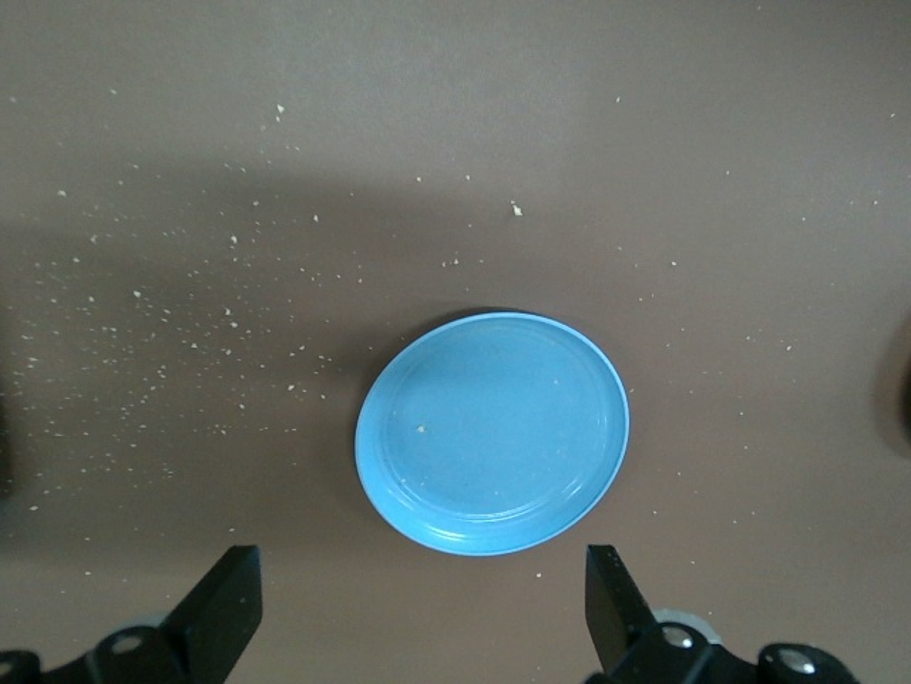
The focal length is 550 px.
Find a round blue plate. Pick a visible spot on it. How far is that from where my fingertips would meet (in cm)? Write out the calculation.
Where the fingertips would meet: pixel (425, 556), depth: about 16.4 cm
Round blue plate: pixel (494, 423), depth: about 40.6 cm
Ahead = object depth - fingertip depth = 40.6 - 16.4 = 24.2 cm
Right of the fingertips: about 3.6 cm
Down from the fingertips: about -0.6 cm
Distance = sqrt(ahead^2 + right^2 + down^2) = sqrt(24.2^2 + 3.6^2 + (-0.6)^2) = 24.5 cm
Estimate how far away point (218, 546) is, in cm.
41.6
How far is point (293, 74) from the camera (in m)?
0.311
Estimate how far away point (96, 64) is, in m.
0.294
